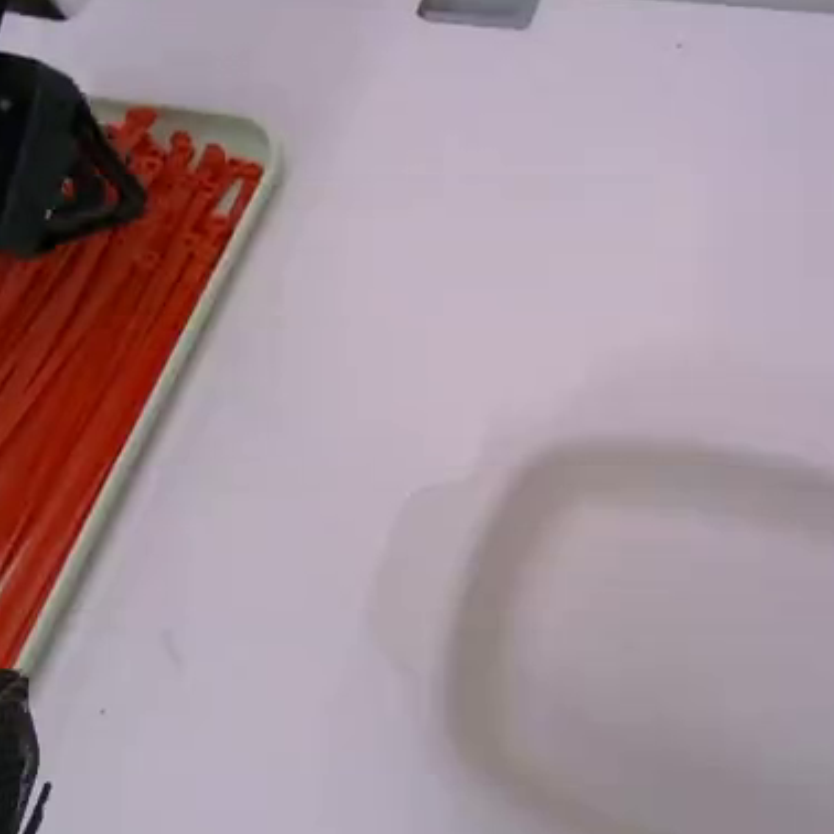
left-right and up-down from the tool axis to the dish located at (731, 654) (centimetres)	right: 9.7 and down: 13.8
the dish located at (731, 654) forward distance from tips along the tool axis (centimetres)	16.0
